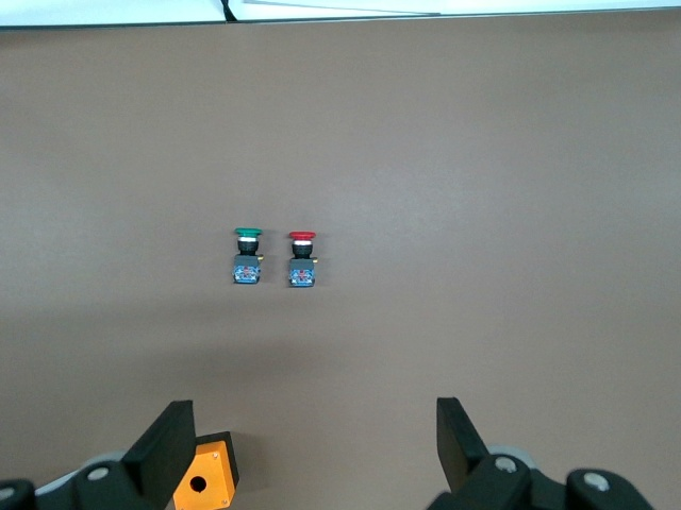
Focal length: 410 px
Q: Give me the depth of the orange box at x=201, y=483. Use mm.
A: About 552 mm.
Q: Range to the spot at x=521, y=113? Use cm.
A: About 60.5 cm.
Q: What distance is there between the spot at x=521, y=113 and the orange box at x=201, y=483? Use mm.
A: About 694 mm.
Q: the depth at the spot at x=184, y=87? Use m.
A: About 0.590 m.
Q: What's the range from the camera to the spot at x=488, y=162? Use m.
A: About 0.607 m.
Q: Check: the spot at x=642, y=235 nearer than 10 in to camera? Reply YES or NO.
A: NO.
